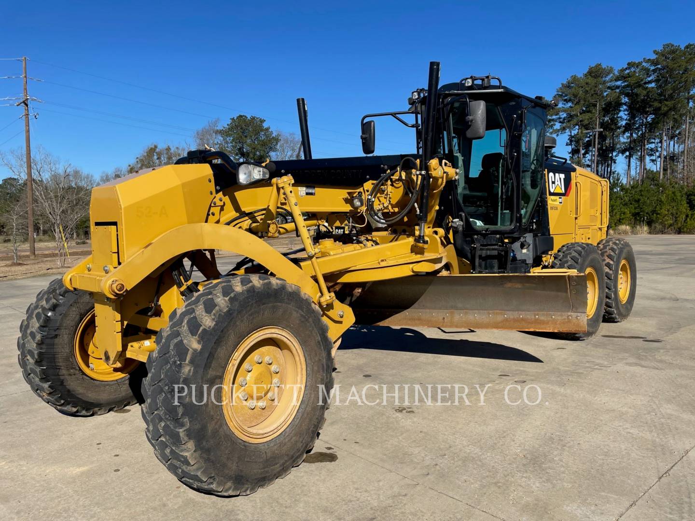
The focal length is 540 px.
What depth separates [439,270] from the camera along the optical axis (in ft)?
18.2

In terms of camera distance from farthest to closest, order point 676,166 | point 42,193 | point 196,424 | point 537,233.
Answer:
point 676,166 → point 42,193 → point 537,233 → point 196,424

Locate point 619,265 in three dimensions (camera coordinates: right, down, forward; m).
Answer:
(3.97, 0.07, 7.83)

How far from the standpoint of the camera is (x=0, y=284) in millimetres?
14422

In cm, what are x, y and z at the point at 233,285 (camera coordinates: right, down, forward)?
(-66, 14, 309)

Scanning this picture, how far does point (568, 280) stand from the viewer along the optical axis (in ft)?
16.3

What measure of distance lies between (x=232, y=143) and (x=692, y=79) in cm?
3920

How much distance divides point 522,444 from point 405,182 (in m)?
2.55

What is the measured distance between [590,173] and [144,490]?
7812 millimetres

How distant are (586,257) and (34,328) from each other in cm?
591

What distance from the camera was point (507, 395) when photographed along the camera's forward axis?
15.4ft

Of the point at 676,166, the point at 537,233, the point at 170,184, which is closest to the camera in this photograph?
the point at 170,184

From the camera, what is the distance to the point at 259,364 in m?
3.30

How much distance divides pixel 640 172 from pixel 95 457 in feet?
199

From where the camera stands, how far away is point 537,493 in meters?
3.06

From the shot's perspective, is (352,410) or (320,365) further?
(352,410)

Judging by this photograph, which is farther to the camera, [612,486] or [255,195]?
[255,195]

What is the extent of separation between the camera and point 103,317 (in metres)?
3.27

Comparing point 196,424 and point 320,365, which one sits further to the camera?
point 320,365

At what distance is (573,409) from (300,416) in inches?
92.3

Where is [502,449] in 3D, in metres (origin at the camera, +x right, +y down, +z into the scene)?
(1.05, 1.28, 3.62)

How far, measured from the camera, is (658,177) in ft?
173

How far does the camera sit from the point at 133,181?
11.1ft
